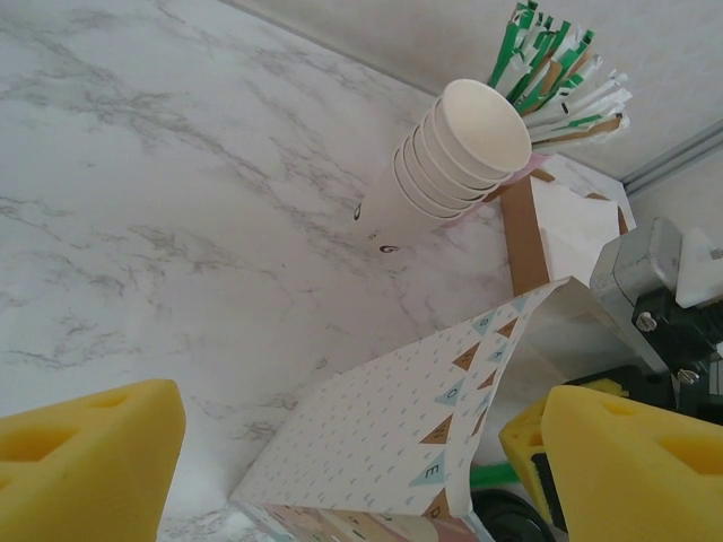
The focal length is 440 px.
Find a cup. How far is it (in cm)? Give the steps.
Pixel: (480, 129)
Opposite edges: (443, 92), (520, 168)
Size in the image = sqrt((520 - 443)^2 + (168 - 92)^2) = 108 px
Physical size ≈ 8.4 cm
Distance from the camera = focal length * physical size / size in the image = 440 * 8.4 / 108 = 34.2 cm
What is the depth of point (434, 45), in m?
0.624
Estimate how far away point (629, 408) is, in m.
0.079
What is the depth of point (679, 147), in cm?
81.7
